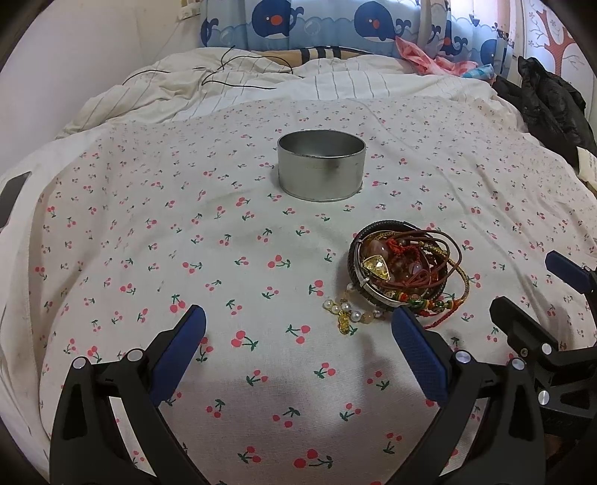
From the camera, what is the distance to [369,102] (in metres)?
0.439

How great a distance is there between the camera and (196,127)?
17.61 inches

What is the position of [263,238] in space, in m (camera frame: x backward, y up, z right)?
(-0.209, 0.005, -0.031)

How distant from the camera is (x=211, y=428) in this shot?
91 millimetres

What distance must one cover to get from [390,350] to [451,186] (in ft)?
0.730

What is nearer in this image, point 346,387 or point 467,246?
point 346,387

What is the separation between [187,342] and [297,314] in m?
0.082

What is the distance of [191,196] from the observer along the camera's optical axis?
0.259 metres

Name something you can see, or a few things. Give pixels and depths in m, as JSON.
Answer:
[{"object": "tin", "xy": [321, 170], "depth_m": 0.210}, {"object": "bed", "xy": [112, 261], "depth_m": 0.195}]

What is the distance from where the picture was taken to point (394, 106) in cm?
43.0

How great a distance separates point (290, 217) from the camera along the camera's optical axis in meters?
0.221

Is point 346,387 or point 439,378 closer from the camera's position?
point 439,378

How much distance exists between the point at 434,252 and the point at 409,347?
0.317ft

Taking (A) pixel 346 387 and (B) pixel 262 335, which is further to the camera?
(B) pixel 262 335

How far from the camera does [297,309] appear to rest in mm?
159

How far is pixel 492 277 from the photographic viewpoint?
15.0 cm

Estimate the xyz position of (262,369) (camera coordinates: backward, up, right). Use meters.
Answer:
(-0.122, -0.076, -0.021)

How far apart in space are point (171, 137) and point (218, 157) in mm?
245
